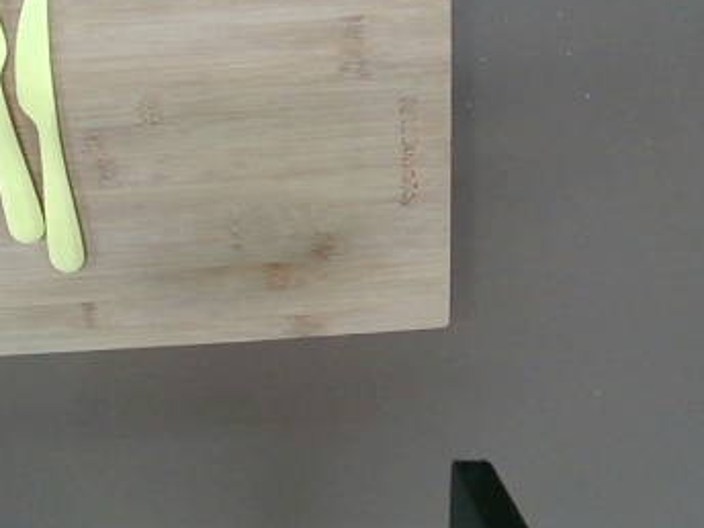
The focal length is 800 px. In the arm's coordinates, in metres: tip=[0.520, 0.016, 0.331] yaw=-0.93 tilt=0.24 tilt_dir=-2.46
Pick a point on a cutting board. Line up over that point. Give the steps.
Cutting board: pixel (254, 103)
Where the gripper would land: (245, 108)
Offset right in the image ≈ 0.006 m
Offset up in the image ≈ 0.003 m
Image right, in the arm's axes = (cos(yaw), sin(yaw)) = (cos(-0.93), sin(-0.93)) = (0.598, -0.802)
Image up, in the arm's axes = (-sin(yaw), cos(yaw)) = (0.802, 0.598)
Move = offset right * image right + offset up * image up = 0.006 * (0.598, -0.802) + 0.003 * (0.802, 0.598) = (0.006, -0.003) m
Target = tip + move = (0.520, 0.016) + (0.006, -0.003) = (0.526, 0.013) m
Distance to move = sqrt(0.006^2 + (-0.003)^2) = 0.007 m
Lined up to begin with (within 0.02 m)? 0.007 < 0.02, so yes
